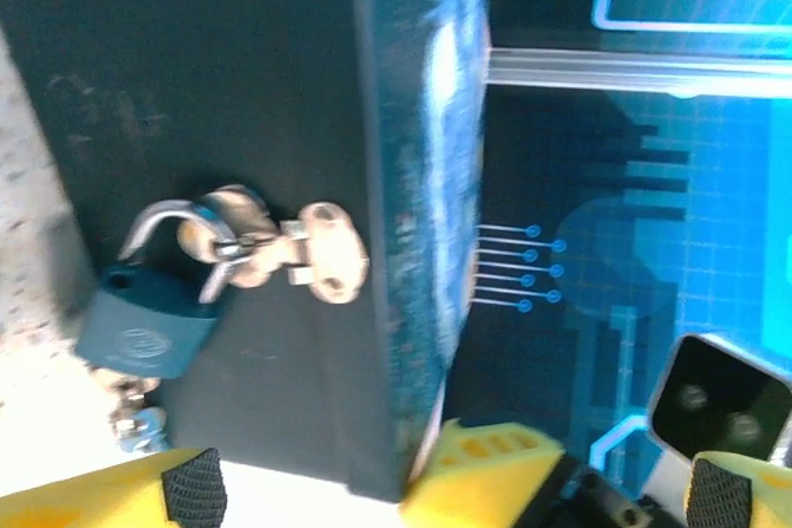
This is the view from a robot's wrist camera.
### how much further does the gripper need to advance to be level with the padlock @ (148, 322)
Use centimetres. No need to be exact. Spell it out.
three centimetres

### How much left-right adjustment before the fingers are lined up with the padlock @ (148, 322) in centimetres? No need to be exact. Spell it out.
seven centimetres to the left

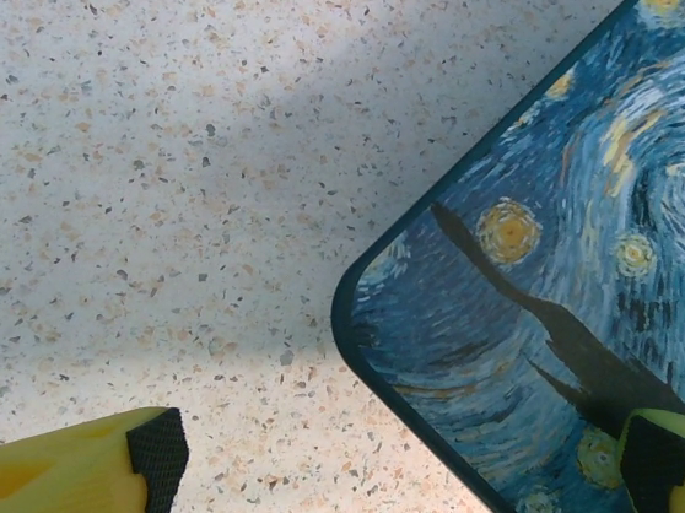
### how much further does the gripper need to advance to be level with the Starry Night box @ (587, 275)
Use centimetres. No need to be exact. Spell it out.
two centimetres

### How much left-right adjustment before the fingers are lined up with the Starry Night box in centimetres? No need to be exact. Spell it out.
four centimetres to the right

